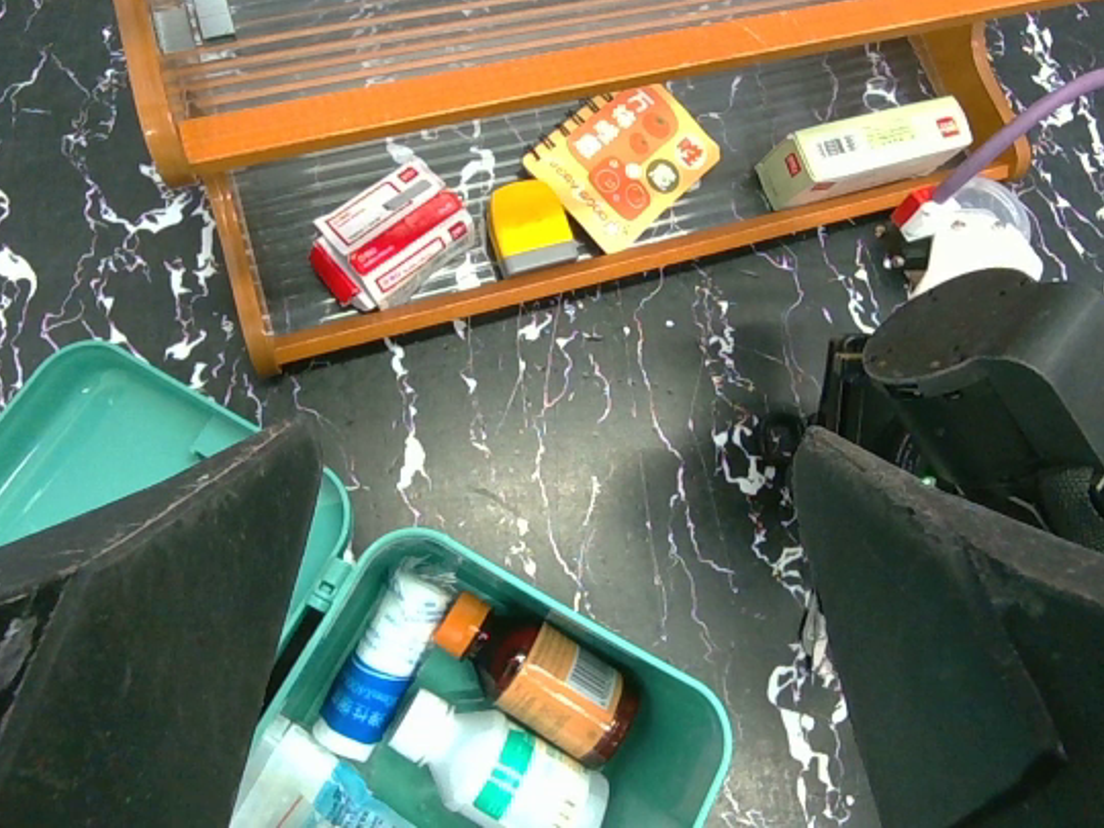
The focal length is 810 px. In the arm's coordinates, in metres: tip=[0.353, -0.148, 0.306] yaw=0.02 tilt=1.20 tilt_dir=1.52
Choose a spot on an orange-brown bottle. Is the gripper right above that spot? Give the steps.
Orange-brown bottle: pixel (561, 690)
Going straight down, the gripper lands at: (458, 552)
Offset right in the picture ~ 0.046 m
Offset up in the picture ~ -0.063 m
Picture right, in the arm's axes = (cos(yaw), sin(yaw)) = (cos(0.02), sin(0.02)) = (1.000, 0.020)
Picture up, in the arm's axes = (-sin(yaw), cos(yaw)) = (-0.020, 1.000)
Move = offset right * picture right + offset up * picture up = 0.046 * (1.000, 0.020) + (-0.063) * (-0.020, 1.000) = (0.047, -0.062) m
Goal = tip + move = (0.353, -0.148) + (0.047, -0.062) = (0.400, -0.210) m
Length of the move = sqrt(0.047**2 + (-0.062)**2) = 0.078 m
Lined up (within 0.02 m)? 0.078 >= 0.02, so no
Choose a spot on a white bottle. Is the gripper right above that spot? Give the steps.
White bottle: pixel (497, 775)
Going straight down, the gripper lands at: (458, 552)
Offset right in the picture ~ 0.018 m
Offset up in the picture ~ -0.098 m
Picture right, in the arm's axes = (cos(yaw), sin(yaw)) = (cos(0.02), sin(0.02)) = (1.000, 0.020)
Picture up, in the arm's axes = (-sin(yaw), cos(yaw)) = (-0.020, 1.000)
Move = offset right * picture right + offset up * picture up = 0.018 * (1.000, 0.020) + (-0.098) * (-0.020, 1.000) = (0.020, -0.098) m
Goal = tip + move = (0.353, -0.148) + (0.020, -0.098) = (0.373, -0.246) m
Length of the move = sqrt(0.020**2 + (-0.098)**2) = 0.100 m
Lined up (within 0.02 m)? 0.100 >= 0.02, so no
